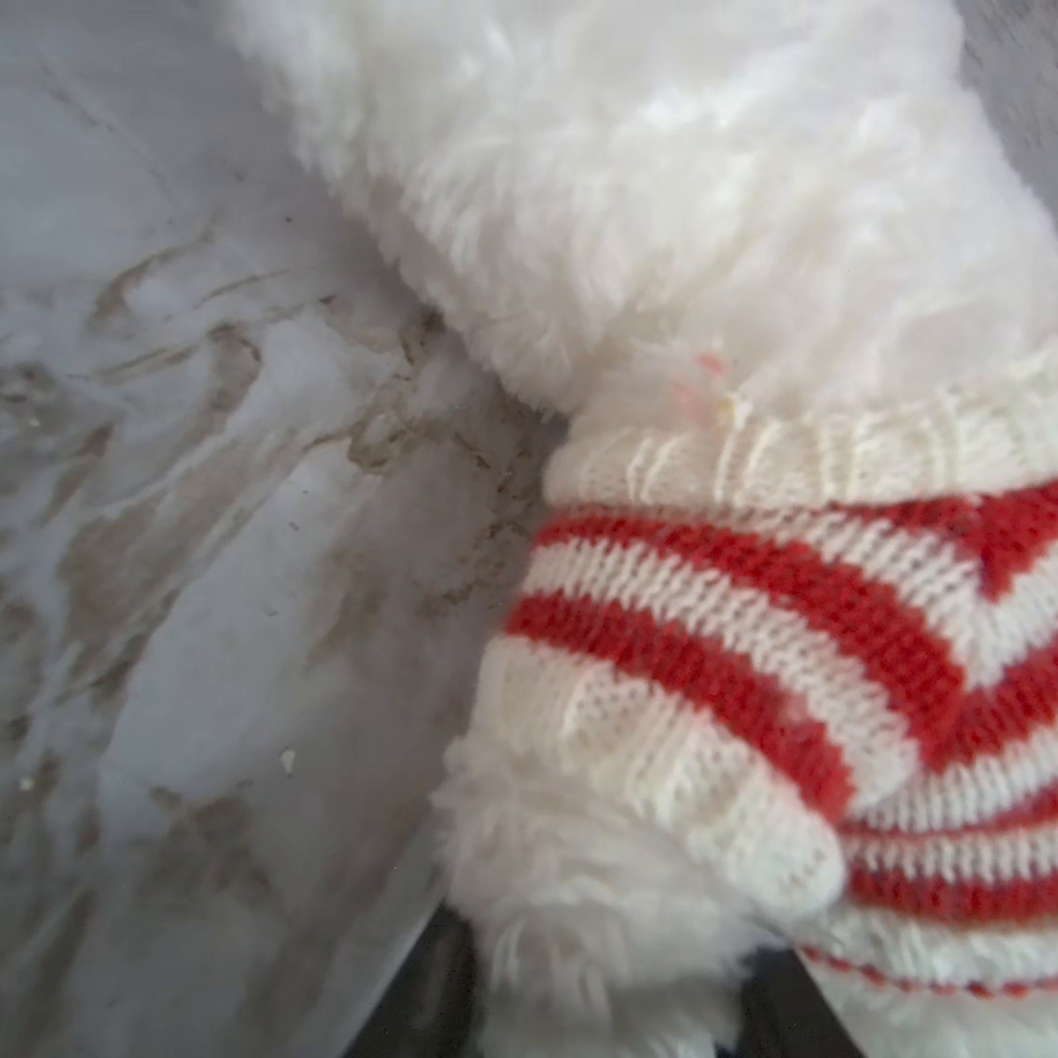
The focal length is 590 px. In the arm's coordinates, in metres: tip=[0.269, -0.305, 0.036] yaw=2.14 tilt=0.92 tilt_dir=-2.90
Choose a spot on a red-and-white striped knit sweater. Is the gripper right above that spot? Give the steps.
Red-and-white striped knit sweater: at (876, 681)
Where the gripper would land: (593, 901)
Gap right in the picture ≈ 0.012 m
Gap up in the picture ≈ 0.023 m
Picture right, in the arm's axes = (cos(yaw), sin(yaw)) = (cos(2.14), sin(2.14)) = (-0.539, 0.842)
Picture up, in the arm's axes = (-sin(yaw), cos(yaw)) = (-0.842, -0.539)
Move = gap right * picture right + gap up * picture up = 0.012 * (-0.539, 0.842) + 0.023 * (-0.842, -0.539) = (-0.026, -0.002) m
New position = tip + move = (0.269, -0.305) + (-0.026, -0.002) = (0.243, -0.307) m
Distance to move = sqrt((-0.026)^2 + (-0.002)^2) = 0.026 m
Lined up (within 0.02 m)? 0.026 >= 0.02, so no
